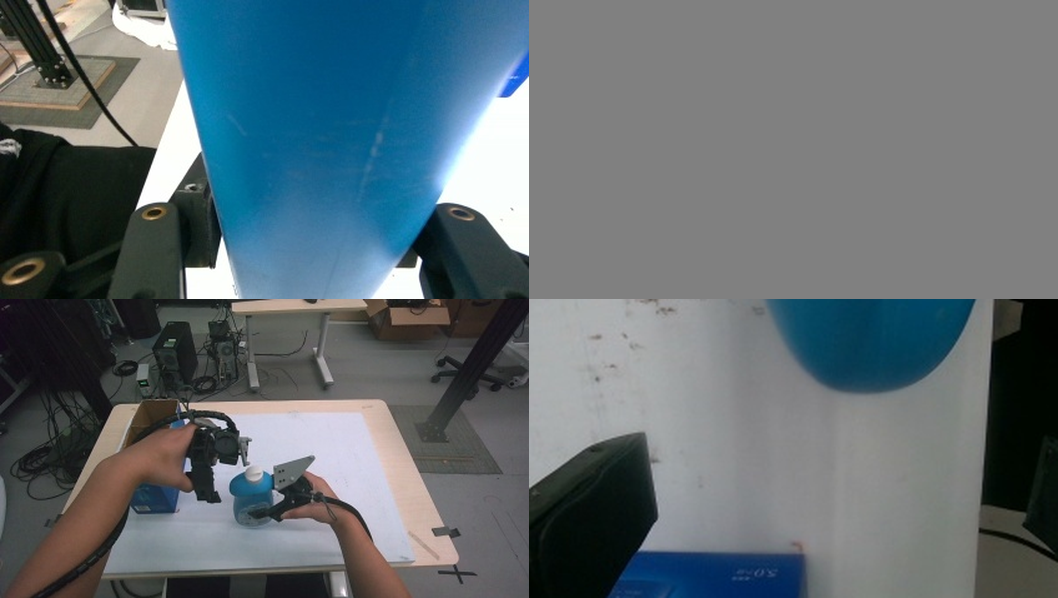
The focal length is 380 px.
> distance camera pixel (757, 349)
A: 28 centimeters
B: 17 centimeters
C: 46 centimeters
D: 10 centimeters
A
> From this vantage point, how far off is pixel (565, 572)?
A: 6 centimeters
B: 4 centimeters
A
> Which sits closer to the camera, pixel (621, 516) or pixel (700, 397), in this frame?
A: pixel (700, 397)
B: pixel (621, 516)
B
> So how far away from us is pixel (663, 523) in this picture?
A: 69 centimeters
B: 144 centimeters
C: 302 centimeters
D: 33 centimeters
D
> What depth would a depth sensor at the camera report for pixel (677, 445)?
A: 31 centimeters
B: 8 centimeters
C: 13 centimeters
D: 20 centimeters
A
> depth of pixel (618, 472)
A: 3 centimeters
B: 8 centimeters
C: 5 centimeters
B
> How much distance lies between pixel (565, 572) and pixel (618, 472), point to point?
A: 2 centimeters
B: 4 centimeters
A
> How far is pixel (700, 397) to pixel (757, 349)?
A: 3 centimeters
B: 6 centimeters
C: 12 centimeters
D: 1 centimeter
B
